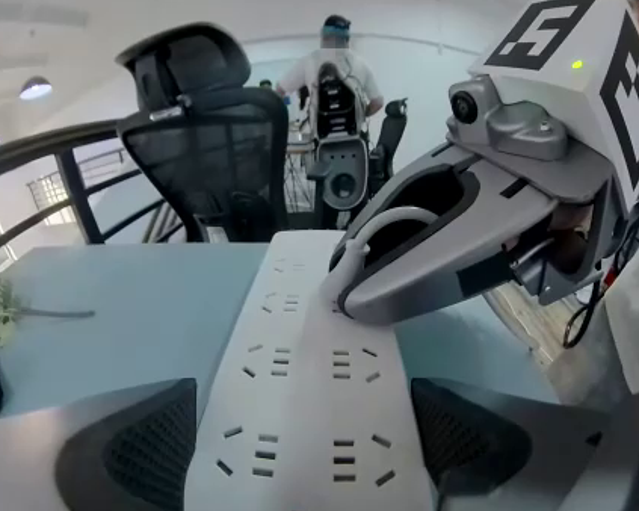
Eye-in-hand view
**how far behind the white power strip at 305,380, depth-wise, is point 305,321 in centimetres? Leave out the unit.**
3.4

